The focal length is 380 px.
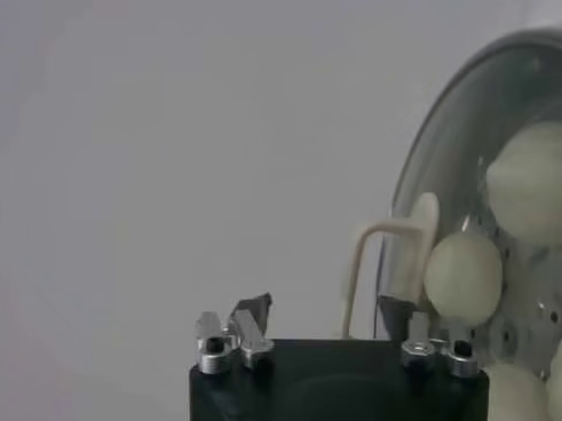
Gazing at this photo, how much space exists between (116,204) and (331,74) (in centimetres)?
32.0

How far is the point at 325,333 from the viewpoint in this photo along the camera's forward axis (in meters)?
0.549

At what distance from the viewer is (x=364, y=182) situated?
0.498 metres

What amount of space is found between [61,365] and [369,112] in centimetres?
55.7

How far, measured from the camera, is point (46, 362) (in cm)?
56.2

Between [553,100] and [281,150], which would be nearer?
[553,100]

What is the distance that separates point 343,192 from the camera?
1.648ft

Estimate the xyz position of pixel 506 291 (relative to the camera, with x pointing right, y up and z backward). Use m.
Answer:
(0.173, -0.062, -0.273)

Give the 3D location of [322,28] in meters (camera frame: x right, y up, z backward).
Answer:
(0.051, 0.224, -0.459)

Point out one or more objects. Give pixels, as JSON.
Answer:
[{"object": "cream handle", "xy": [425, 220]}]

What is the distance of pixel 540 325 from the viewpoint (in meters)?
0.235

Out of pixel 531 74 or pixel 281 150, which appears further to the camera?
pixel 281 150

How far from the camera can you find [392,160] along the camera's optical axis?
48.8cm

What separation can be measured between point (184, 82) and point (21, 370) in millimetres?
467

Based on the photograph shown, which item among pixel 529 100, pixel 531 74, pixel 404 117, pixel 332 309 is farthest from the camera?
pixel 332 309

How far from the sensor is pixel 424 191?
1.014 ft

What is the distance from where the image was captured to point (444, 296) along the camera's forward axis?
0.280 metres

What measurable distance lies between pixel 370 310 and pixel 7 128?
528 millimetres
